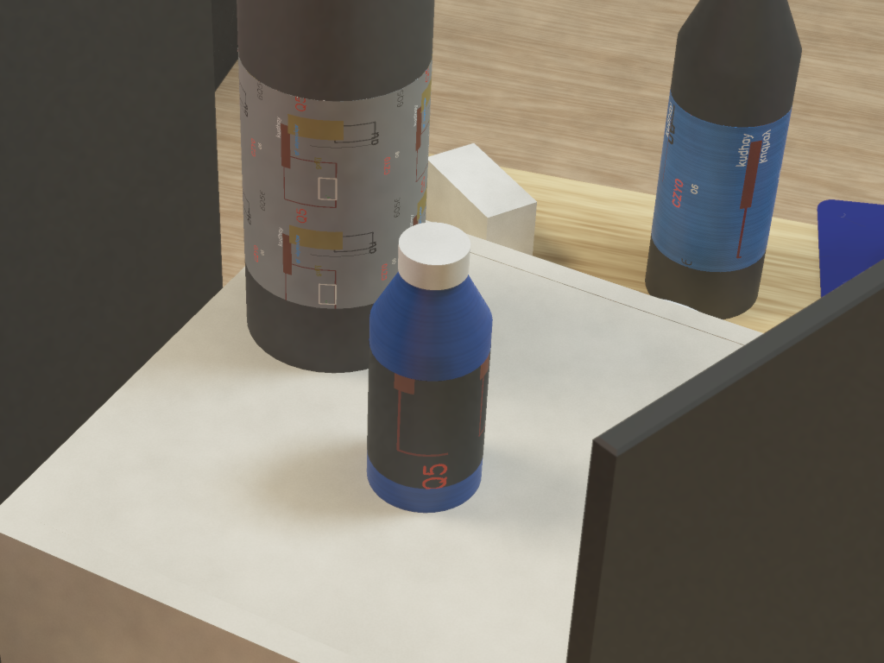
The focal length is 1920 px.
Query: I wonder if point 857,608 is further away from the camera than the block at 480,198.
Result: no
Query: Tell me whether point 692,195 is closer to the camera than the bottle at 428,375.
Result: no
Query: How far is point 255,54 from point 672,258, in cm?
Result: 46.6 centimeters
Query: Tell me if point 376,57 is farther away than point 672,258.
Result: no
